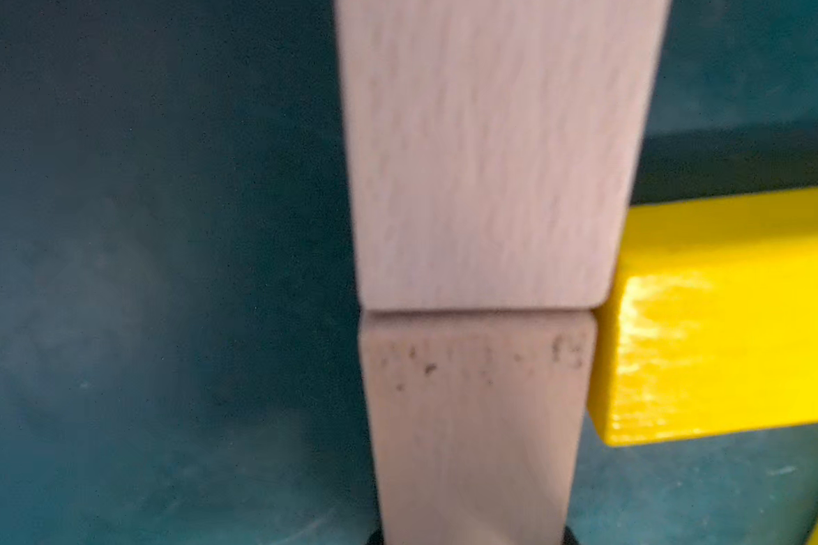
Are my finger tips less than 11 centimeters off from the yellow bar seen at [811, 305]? yes
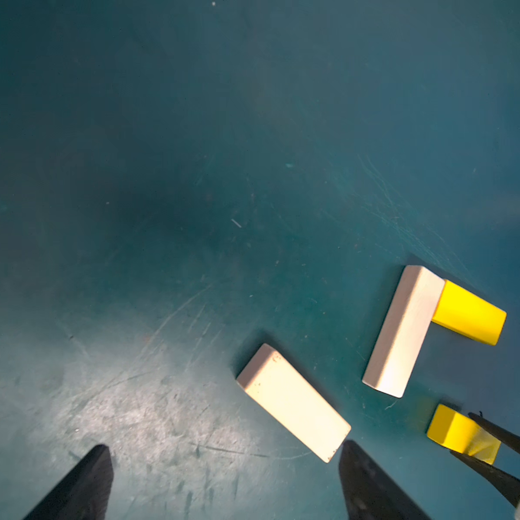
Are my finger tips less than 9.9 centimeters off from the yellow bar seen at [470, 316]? no
